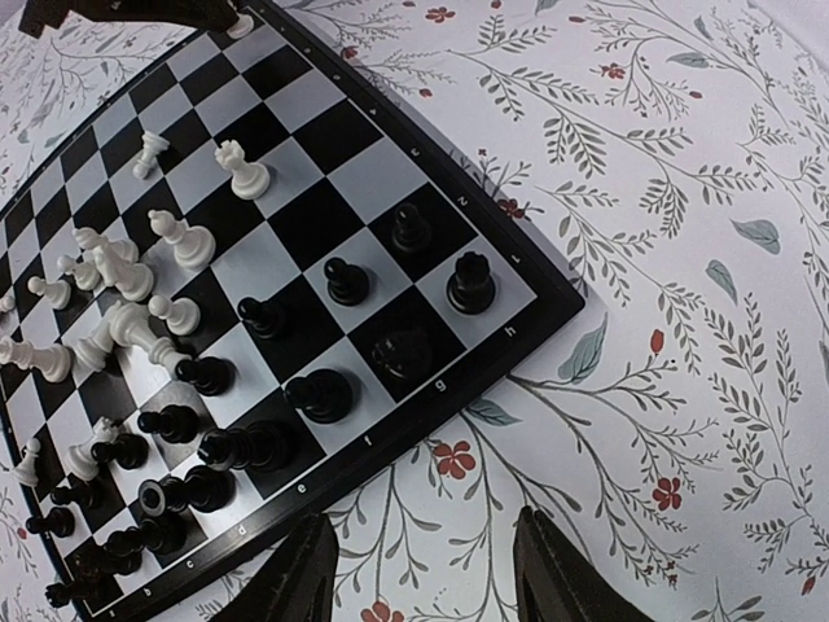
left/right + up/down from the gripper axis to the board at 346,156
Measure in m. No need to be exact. left by 0.03 meters; up by 0.07 meters
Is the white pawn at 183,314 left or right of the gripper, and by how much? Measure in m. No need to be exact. left by 0.10 meters
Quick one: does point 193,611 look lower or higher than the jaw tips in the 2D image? lower
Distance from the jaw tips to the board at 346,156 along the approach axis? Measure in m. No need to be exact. 0.13 meters
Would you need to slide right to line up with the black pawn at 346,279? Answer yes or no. no
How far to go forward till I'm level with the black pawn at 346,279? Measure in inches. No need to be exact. 3 inches
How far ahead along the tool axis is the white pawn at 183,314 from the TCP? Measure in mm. 83 millimeters
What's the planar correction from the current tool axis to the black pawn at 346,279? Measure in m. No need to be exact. left by 0.03 meters; up by 0.03 meters
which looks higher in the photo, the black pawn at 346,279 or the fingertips the black pawn at 346,279
